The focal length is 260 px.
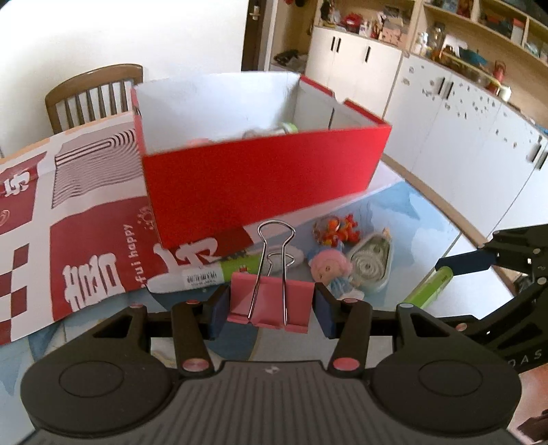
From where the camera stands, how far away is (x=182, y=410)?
4.2 cm

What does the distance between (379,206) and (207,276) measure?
0.247 metres

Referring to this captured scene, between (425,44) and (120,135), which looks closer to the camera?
(120,135)

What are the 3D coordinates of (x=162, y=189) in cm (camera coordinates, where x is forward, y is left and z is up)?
(18.2, 8.3, 3.0)

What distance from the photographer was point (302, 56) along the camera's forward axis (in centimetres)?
239.6

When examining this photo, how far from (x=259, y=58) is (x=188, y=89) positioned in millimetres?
2920

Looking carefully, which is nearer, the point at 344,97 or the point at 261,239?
the point at 261,239

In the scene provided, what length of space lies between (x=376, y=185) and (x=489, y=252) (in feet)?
0.743

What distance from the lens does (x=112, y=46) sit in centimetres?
70.7

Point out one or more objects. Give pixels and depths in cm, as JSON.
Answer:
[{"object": "red-and-white printed sheet", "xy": [69, 233], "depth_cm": 21.8}, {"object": "red box", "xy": [264, 181], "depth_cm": 23.3}, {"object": "white-and-green marker", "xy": [219, 272], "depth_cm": 20.9}, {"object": "pink binder clip", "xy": [271, 303], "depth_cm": 13.7}, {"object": "wooden chair", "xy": [92, 94], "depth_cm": 78.8}]

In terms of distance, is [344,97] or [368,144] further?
[344,97]

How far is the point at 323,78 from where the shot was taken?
211.7 cm

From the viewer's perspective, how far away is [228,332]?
189 millimetres

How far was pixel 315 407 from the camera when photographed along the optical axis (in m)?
0.044

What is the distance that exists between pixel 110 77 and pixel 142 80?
150 millimetres

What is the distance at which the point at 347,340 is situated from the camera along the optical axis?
71 millimetres

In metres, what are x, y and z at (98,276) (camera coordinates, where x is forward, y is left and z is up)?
(0.191, 0.157, -0.043)

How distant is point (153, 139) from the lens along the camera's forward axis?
339 mm
